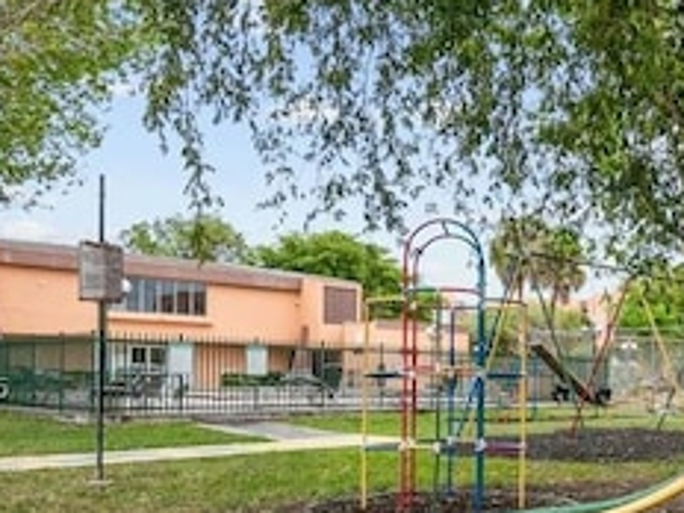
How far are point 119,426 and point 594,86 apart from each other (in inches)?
470

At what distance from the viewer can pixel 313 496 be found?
8054mm

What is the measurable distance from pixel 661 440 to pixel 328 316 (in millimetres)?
31645

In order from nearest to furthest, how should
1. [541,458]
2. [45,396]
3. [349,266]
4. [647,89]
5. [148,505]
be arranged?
1. [647,89]
2. [148,505]
3. [541,458]
4. [45,396]
5. [349,266]

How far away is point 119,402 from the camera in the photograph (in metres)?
19.1

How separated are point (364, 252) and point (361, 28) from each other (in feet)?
165

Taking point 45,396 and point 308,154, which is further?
point 45,396

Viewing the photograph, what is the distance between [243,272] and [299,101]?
3478 centimetres

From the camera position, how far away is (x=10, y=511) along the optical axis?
7591mm

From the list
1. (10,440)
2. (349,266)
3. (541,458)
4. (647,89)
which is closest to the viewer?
(647,89)

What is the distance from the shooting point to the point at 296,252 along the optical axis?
58.3 m

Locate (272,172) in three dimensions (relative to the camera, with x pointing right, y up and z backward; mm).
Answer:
(-501, 655, -8360)

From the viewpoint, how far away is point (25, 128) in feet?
64.0

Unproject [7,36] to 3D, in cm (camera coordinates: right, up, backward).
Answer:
(-481, 319, -1680)

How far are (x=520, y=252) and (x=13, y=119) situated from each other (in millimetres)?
11750

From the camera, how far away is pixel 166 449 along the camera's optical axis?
13.0 meters

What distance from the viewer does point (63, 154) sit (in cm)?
2059

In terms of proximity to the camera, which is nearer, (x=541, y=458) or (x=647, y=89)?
(x=647, y=89)

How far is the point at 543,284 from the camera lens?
16919 mm

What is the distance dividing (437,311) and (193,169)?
2144 millimetres

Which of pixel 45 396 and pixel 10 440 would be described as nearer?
pixel 10 440

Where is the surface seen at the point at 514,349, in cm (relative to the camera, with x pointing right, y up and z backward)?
(280, -150, -1543)

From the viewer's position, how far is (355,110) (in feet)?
26.1
